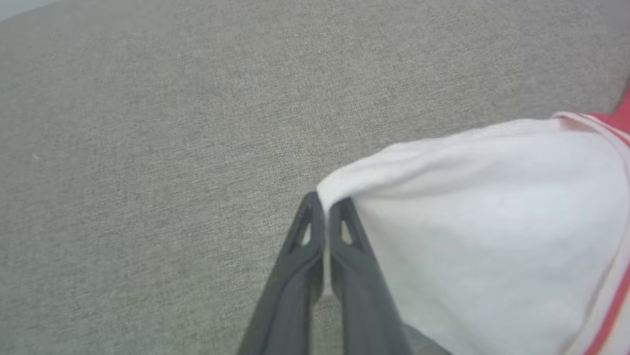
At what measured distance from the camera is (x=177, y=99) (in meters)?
0.228

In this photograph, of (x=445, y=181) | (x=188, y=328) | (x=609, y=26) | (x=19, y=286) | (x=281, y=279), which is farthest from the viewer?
(x=609, y=26)

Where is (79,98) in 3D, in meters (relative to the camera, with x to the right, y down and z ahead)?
(-0.168, -0.057, 0.247)

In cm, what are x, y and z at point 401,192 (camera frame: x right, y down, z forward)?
(2.8, 0.5, 10.3)

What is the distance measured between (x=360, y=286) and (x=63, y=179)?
213 millimetres

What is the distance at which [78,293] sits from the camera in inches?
6.72

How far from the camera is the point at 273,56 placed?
239mm

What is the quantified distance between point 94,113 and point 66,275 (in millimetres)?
112

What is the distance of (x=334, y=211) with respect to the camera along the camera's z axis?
95 mm

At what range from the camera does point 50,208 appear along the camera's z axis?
0.650ft

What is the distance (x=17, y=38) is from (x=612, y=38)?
50.8cm

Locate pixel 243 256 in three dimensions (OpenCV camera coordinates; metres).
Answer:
(-0.035, 0.039, 0.168)

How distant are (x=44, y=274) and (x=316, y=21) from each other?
9.20 inches

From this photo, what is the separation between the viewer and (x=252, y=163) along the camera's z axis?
0.632 ft

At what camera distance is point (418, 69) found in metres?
0.212

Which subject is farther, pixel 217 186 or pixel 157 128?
pixel 157 128

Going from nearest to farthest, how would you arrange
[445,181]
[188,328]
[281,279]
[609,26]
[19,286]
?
[281,279]
[445,181]
[188,328]
[19,286]
[609,26]

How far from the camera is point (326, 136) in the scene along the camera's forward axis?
0.195m

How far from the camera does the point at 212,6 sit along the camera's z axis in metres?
0.291

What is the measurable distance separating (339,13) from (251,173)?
0.152m

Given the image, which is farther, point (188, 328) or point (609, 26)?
point (609, 26)

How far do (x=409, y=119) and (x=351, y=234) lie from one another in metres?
0.126

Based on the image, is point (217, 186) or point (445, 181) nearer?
point (445, 181)
